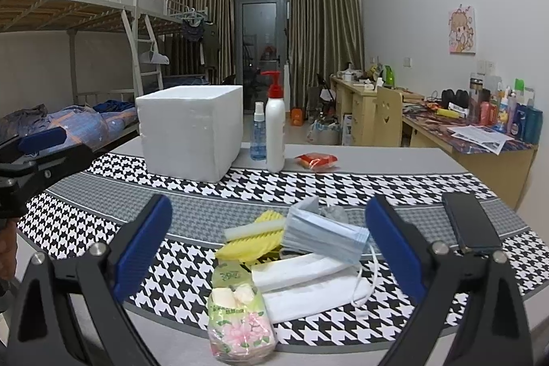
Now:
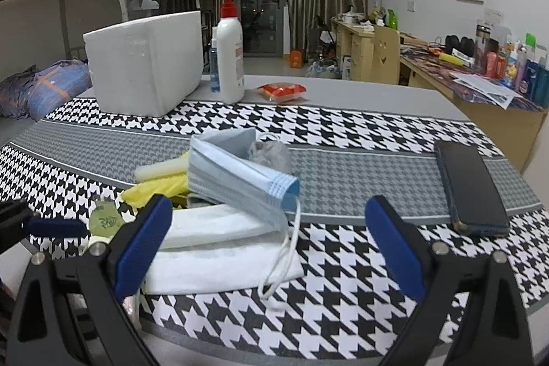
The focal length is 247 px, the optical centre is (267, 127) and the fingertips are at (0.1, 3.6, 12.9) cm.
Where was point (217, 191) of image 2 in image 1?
[308, 244]
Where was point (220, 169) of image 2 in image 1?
[319, 229]
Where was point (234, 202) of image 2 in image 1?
[321, 251]
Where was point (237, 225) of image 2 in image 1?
[326, 266]
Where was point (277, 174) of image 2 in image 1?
[359, 228]
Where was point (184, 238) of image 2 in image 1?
[286, 281]
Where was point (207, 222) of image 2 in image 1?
[304, 267]
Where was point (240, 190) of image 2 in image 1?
[331, 242]
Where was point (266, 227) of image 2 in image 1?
[345, 265]
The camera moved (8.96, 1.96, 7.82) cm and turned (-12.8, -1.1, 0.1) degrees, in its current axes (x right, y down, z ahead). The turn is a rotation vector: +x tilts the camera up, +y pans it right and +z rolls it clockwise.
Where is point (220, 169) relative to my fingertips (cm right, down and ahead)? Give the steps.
Match in image 1: (319, 229)
Lens distortion: small
With the camera's turn undone = (319, 229) rotated by (12.8, 1.1, -0.1) degrees = (321, 169)
Parallax in x = 321 - 220 = 101 px
Pixels from centre = 321 - 267 = 54 px
Depth = (focal length * move right - pixels from centre * move ahead) / parallax = (247 * 8.96 - 54 * 7.82) / 101 = (2213.12 - 422.28) / 101 = 1790.84 / 101 = 17.7 cm
Right of the camera: about -3.5 cm
Down from the camera: about 3.1 cm
Offset = (right, down, depth) - fingertips = (-3.5, 3.1, 17.7) - (0.1, 3.6, 12.9) = (-3.6, -0.5, 4.8) cm
Between the fingers? no
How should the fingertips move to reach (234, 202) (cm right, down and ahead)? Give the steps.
Match in image 1: (321, 251)
Lens distortion: too large to triangulate
Estimated depth: about 18.3 cm
Right of the camera: about -2.6 cm
Down from the camera: about 5.7 cm
Offset = (right, down, depth) - fingertips = (-2.6, 5.7, 18.3) - (0.1, 3.6, 12.9) = (-2.7, 2.1, 5.4) cm
Between the fingers? no
